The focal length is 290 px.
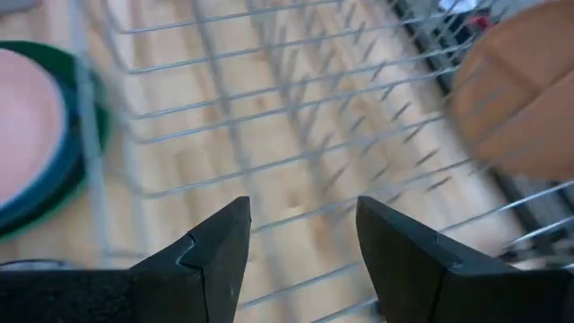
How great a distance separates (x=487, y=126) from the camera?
32.5 cm

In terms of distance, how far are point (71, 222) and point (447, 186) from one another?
0.467 meters

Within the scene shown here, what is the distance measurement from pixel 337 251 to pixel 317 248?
0.079 feet

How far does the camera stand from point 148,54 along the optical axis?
41.7 cm

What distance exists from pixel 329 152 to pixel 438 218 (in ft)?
0.531

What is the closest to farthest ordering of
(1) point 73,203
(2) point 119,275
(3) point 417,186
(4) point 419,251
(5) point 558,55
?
1. (2) point 119,275
2. (4) point 419,251
3. (5) point 558,55
4. (1) point 73,203
5. (3) point 417,186

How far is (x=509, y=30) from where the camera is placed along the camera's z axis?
0.308m

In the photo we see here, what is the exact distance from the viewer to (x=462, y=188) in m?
0.392

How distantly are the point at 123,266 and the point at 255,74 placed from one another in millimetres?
296

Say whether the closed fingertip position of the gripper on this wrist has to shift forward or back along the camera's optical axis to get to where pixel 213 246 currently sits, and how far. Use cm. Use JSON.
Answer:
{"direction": "back", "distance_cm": 4.0}

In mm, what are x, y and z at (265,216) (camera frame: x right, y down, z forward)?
(-23, 69, 353)

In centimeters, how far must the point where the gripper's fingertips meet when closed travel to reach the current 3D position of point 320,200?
26.2

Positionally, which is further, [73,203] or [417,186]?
[417,186]

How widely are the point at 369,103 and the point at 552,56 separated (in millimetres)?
200

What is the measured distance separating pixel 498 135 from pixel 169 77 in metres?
0.415

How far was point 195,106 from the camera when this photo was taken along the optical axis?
38.9 cm

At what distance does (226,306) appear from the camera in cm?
7.7

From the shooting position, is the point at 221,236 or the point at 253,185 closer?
the point at 221,236

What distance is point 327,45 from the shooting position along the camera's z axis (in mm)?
458

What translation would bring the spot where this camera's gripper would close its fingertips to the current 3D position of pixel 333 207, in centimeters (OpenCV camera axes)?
(4.9, 4.2, 25.4)

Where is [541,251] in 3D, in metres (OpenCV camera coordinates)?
(0.323, 0.117, 0.365)

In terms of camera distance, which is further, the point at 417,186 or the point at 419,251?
the point at 417,186

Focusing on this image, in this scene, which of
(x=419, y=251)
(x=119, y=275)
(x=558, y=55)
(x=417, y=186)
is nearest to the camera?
(x=119, y=275)

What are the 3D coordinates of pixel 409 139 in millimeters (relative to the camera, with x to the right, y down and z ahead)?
(175, -28, 411)

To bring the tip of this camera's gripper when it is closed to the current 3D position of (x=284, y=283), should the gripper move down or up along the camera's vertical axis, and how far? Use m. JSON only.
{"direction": "down", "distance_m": 0.121}

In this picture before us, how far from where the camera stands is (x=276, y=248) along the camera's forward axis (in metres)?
0.341

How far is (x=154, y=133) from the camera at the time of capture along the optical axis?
37.6 cm
